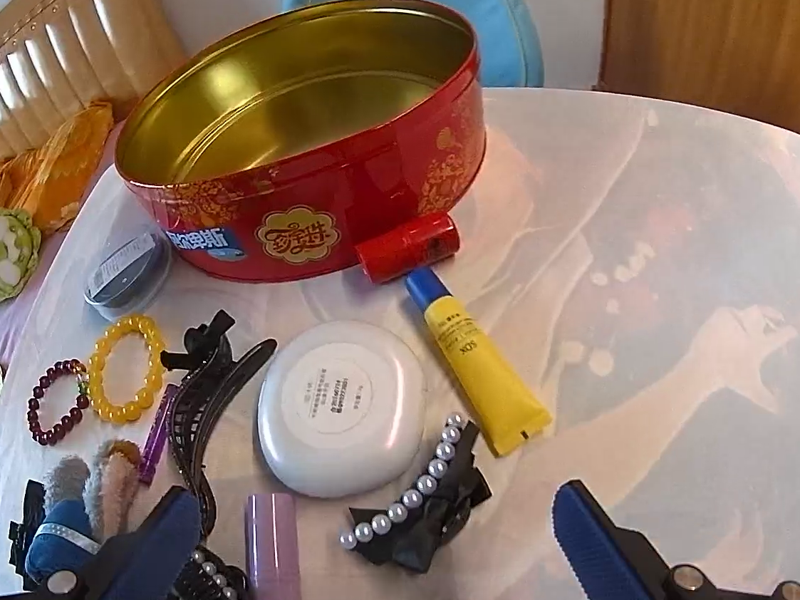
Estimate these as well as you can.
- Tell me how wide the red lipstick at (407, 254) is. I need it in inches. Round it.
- I'd put it at 1 inch.
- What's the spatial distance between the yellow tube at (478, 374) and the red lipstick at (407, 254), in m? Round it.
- ~0.07 metres
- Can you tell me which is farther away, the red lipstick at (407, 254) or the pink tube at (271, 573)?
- The red lipstick is deeper.
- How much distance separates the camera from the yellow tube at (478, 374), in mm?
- Its depth is about 194 millimetres.
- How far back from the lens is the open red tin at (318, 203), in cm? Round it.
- I'd say 20 centimetres.
